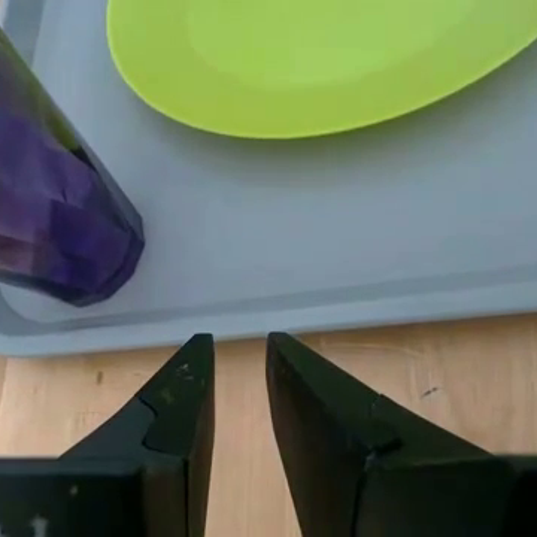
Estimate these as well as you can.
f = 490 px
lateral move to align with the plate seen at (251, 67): 0.017 metres right
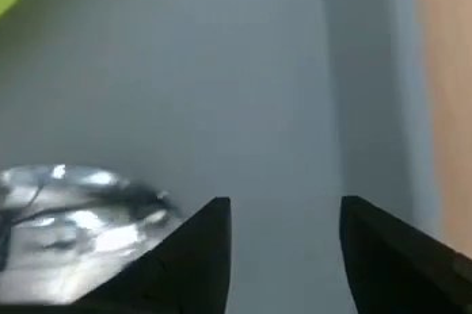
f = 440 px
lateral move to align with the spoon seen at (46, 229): 0.062 metres left
